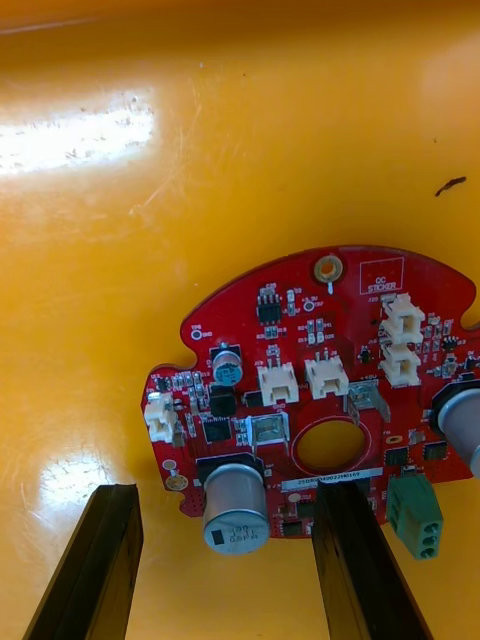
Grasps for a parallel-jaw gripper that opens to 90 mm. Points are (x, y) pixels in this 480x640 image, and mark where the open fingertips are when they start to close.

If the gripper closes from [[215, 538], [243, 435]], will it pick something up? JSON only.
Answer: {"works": true}

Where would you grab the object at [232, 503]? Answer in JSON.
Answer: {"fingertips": [[158, 499], [305, 482]]}

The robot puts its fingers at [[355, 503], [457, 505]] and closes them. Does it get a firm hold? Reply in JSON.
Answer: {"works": true}

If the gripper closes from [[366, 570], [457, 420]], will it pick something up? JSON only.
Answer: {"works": false, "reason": "blocked"}

